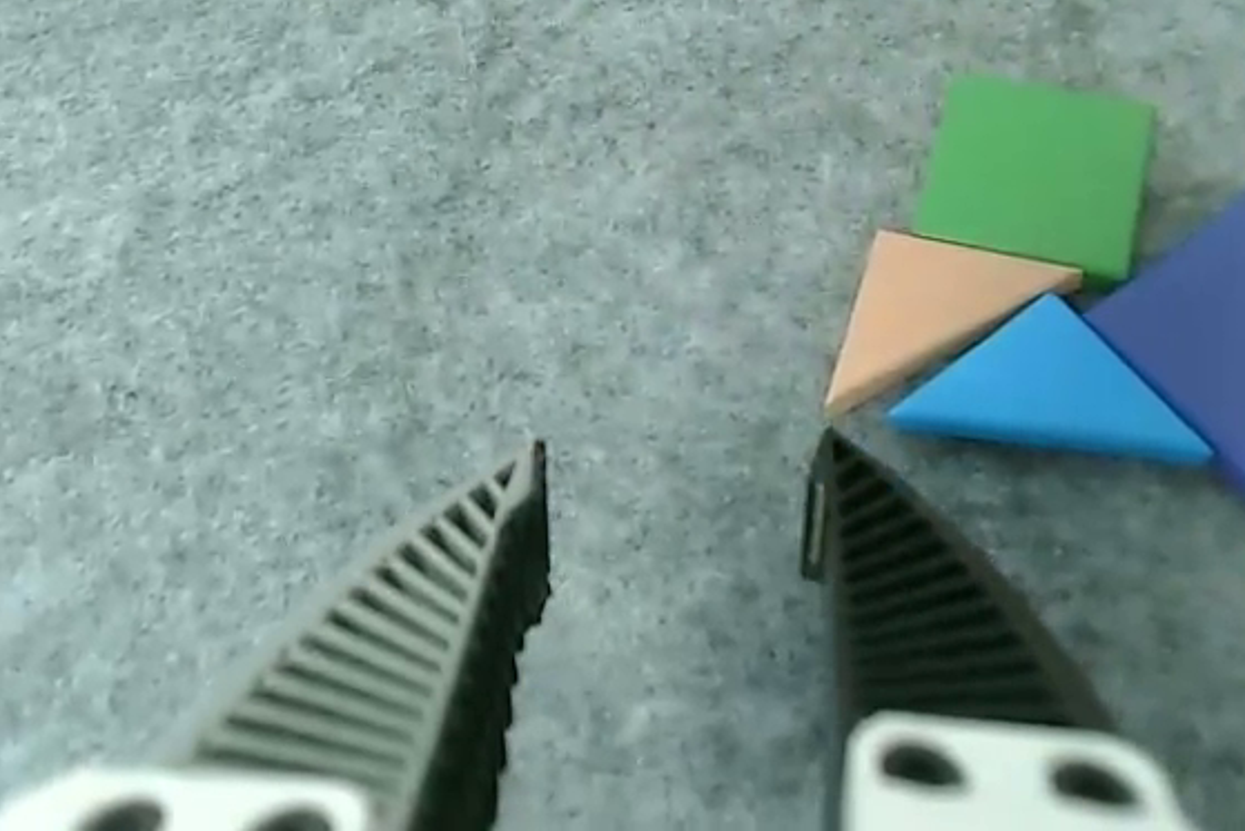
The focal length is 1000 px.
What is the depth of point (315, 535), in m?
0.178
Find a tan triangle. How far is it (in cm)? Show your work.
Location: (934, 308)
Edge pixels: (889, 230), (957, 350)
Size in pixels = √((957 - 889)² + (350 - 230)²) = 138 px
Actual size ≈ 2.3 cm
Depth = focal length × actual size / size in pixels = 1000 × 2.3 / 138 = 16.7 cm
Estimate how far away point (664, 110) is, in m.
0.199
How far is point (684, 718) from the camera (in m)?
0.152
